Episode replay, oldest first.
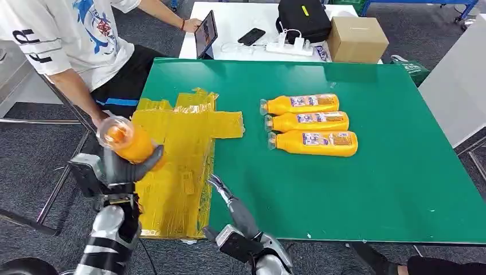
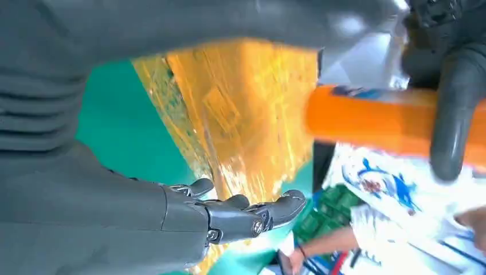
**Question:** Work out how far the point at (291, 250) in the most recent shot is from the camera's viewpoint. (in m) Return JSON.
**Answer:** {"estimate_m": 0.988}

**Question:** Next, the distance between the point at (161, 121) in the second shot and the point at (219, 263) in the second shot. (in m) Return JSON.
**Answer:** {"estimate_m": 0.397}

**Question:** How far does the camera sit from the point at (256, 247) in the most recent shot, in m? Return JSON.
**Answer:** {"estimate_m": 0.675}

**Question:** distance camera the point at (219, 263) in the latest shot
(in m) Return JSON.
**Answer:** {"estimate_m": 0.539}

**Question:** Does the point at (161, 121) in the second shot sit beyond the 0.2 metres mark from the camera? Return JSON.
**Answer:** {"estimate": true}

